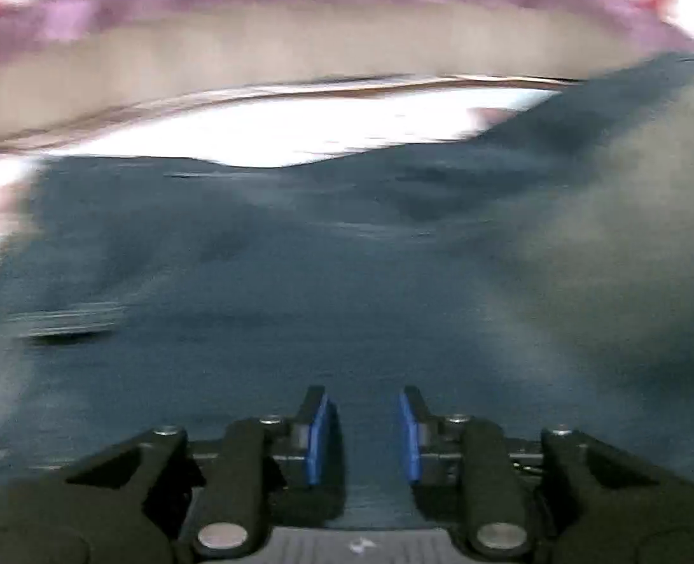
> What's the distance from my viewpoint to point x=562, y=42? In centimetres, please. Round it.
41 cm
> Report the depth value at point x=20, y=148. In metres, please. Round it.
0.36 m
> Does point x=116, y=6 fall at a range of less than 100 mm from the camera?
no
